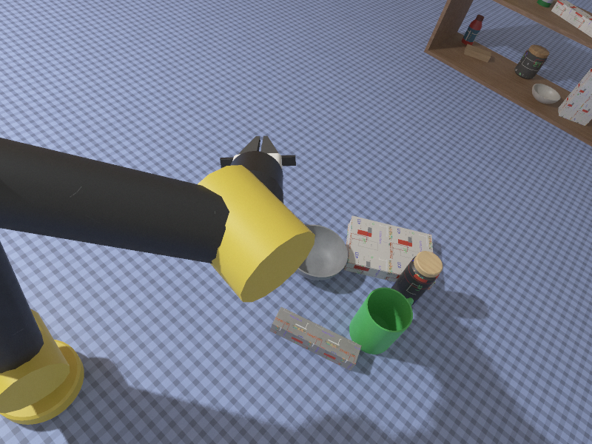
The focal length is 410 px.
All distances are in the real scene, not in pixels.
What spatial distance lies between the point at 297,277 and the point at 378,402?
11.51 inches

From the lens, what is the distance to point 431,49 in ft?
5.41

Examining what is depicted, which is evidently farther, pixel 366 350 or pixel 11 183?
pixel 366 350

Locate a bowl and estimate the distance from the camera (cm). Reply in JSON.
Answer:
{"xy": [324, 254], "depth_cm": 93.6}

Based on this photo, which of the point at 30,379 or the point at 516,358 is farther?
the point at 516,358

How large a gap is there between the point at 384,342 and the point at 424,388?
0.13 metres

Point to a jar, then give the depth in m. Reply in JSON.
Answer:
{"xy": [419, 275], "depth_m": 0.804}

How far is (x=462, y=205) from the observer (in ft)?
3.72

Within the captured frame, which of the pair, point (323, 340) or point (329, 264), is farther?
point (329, 264)

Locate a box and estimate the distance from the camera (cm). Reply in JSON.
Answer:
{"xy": [316, 338], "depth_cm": 77.6}

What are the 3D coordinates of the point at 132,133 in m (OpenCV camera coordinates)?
(-0.428, -0.232, 1.070)

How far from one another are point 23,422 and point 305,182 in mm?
756

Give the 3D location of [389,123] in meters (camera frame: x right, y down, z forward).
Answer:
(0.300, -0.317, 1.309)

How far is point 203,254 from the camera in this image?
0.38m

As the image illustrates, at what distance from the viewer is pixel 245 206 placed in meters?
0.38

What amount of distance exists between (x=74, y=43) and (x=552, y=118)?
5.407 ft

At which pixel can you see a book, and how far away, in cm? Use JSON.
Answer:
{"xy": [382, 248], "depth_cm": 94.5}

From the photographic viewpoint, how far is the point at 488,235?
108.0 cm

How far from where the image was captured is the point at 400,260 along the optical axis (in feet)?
3.06

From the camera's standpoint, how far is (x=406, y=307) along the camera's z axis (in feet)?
2.56

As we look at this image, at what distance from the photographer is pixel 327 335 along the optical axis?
78.3 centimetres
